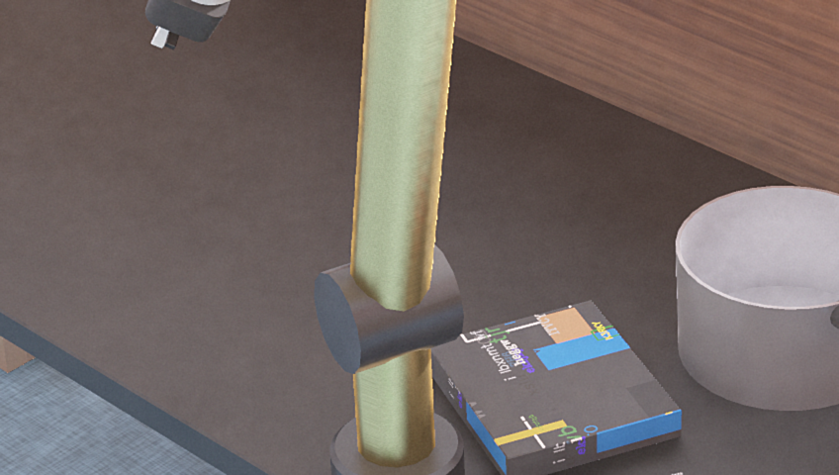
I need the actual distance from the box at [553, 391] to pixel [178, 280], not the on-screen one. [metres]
0.36 meters
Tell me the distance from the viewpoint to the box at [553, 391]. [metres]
2.10 meters
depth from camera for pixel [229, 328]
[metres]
2.23 meters
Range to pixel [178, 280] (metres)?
2.29 meters
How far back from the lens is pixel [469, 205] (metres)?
2.37 meters
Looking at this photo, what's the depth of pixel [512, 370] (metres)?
2.12 meters
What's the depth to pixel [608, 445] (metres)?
2.06 meters
